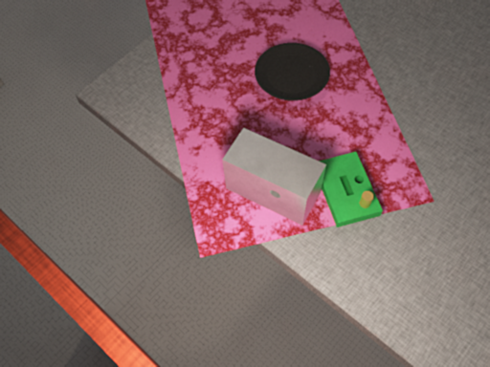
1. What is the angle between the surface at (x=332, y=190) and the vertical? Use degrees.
about 89 degrees
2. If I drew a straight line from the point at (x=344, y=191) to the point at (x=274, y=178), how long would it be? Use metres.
about 0.13 m
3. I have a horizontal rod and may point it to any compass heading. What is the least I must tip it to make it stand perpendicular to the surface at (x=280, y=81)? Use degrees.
about 90 degrees
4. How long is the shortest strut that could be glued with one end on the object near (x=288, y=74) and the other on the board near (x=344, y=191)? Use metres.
about 0.13 m
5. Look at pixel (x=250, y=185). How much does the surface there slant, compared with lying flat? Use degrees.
about 90 degrees
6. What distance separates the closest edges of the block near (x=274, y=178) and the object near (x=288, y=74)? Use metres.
about 0.13 m
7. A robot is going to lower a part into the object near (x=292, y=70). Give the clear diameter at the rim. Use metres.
about 0.13 m
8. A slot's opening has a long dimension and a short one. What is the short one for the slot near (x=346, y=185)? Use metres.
about 0.01 m
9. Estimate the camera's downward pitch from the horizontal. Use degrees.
about 61 degrees
